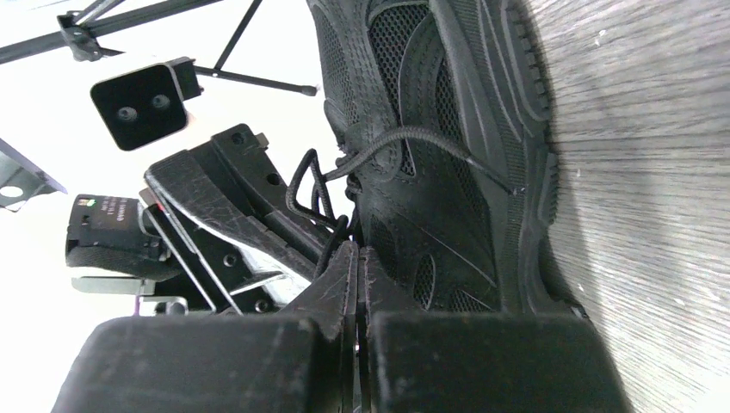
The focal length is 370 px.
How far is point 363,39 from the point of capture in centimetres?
13.0

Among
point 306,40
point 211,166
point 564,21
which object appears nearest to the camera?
point 564,21

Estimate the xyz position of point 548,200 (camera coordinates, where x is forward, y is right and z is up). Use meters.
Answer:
(0.149, 0.073, 0.003)

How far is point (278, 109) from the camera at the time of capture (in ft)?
2.441

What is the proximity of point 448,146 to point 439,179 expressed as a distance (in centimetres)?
1.2

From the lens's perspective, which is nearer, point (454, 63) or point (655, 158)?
point (655, 158)

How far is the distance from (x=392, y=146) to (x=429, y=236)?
0.036m

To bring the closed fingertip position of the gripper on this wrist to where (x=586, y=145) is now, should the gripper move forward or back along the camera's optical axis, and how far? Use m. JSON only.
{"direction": "back", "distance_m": 0.020}

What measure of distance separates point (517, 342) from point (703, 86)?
3.82 inches

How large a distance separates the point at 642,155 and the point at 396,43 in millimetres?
86

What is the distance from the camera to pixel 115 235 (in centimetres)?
24.2

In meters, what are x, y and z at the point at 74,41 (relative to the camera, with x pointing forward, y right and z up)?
(0.480, -0.381, 0.217)

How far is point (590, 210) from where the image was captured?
13.9 centimetres

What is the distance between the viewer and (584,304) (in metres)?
0.164

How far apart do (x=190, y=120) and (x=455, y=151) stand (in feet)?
0.562

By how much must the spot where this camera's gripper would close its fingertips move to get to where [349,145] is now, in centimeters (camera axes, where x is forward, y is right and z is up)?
(0.3, -0.4, 4.2)

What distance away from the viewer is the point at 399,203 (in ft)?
0.452

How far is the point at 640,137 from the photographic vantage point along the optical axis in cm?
10.9

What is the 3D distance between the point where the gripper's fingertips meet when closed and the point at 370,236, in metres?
0.007

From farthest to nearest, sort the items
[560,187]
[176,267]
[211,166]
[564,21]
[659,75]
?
[176,267] > [211,166] > [560,187] > [564,21] > [659,75]

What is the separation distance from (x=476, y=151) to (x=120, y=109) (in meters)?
0.180

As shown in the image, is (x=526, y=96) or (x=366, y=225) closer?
(x=526, y=96)

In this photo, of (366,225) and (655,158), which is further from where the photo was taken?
(366,225)

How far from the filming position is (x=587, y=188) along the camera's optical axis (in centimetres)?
13.6

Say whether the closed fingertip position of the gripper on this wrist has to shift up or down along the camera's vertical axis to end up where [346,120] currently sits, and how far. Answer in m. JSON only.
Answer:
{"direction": "up", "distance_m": 0.052}

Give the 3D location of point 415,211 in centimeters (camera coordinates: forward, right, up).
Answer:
(13.7, 1.8, -0.1)

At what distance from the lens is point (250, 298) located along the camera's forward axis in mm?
192
